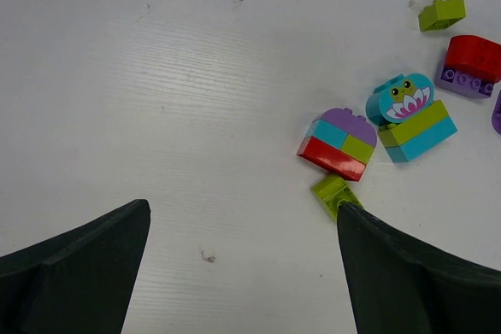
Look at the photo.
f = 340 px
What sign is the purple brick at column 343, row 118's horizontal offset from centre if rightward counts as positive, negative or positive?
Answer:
positive
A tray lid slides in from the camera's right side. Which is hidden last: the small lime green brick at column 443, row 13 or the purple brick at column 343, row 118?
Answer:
the purple brick
